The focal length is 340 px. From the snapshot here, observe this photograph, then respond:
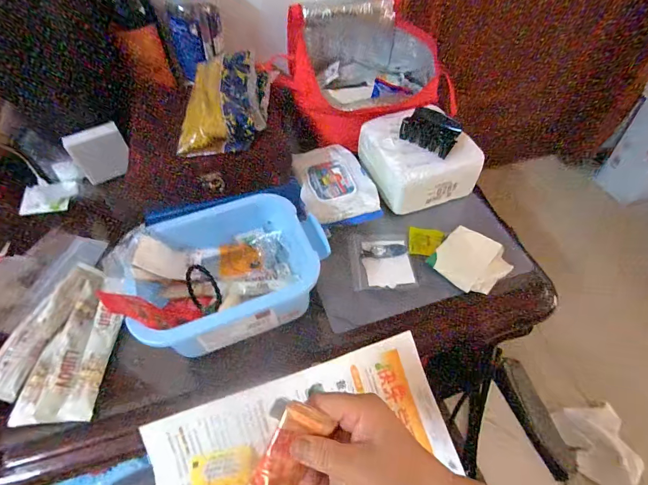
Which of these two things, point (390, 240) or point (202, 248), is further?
point (390, 240)

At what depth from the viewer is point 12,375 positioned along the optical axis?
373mm

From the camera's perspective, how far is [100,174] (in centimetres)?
56.5

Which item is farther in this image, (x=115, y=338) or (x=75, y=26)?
(x=75, y=26)

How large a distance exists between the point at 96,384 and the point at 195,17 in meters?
0.54

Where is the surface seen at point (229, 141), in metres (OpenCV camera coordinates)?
(-0.128, -0.136, 0.458)

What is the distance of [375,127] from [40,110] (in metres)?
0.53

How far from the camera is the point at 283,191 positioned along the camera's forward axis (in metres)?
0.50

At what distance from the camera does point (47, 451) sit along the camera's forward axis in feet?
1.23

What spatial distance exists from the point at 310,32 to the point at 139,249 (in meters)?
0.49

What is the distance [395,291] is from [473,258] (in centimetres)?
11.2

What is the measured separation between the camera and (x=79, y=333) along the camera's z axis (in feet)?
1.32

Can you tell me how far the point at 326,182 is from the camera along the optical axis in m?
0.52

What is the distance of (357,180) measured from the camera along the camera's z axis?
524 millimetres

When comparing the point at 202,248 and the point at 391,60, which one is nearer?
the point at 202,248

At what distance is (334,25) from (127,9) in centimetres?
33.7

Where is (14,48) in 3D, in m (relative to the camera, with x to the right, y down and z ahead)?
(-0.444, -0.278, 0.488)

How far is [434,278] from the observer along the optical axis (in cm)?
45.5

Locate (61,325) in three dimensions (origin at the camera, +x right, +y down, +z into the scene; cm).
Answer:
(-31.3, 9.9, 40.5)

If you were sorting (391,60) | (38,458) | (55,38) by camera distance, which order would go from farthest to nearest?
(391,60) > (55,38) > (38,458)

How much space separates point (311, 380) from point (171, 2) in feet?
1.93

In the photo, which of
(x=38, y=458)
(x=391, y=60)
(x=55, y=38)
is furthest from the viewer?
(x=391, y=60)

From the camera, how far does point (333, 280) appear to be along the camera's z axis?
43.9 centimetres
